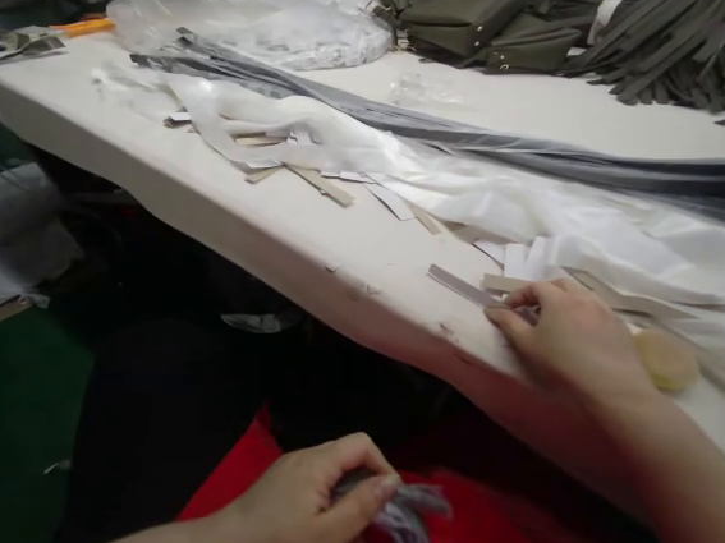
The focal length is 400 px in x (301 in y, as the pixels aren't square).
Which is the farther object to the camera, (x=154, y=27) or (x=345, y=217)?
(x=154, y=27)

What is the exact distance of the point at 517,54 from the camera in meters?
0.74

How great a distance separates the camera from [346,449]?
317 millimetres

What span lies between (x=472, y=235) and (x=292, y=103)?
0.36 meters

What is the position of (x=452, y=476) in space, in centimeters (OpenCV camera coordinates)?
(8.6, 26.7, 49.7)

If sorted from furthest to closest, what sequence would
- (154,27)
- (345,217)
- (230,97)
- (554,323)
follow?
(154,27), (230,97), (345,217), (554,323)

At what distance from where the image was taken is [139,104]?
1.827ft

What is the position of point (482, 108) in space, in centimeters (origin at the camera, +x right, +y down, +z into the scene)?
(20.1, -35.4, 63.0)

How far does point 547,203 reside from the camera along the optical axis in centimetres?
51.3

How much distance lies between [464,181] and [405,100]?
27.3 centimetres

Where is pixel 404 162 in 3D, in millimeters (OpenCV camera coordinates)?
(56, -190, 514)

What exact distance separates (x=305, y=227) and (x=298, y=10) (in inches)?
24.92

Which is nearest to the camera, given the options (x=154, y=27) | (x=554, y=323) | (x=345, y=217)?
(x=554, y=323)

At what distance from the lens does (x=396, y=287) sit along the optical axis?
0.42 metres

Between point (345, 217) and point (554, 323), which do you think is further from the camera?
point (345, 217)

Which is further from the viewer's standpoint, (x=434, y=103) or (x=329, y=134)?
(x=434, y=103)

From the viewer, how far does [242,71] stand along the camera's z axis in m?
0.62

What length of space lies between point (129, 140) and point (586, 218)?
0.62m

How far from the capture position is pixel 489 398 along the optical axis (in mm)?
464

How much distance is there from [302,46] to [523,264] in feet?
2.19

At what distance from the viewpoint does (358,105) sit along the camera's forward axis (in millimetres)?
597

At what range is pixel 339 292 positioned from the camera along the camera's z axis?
452 millimetres

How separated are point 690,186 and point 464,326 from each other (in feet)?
1.39
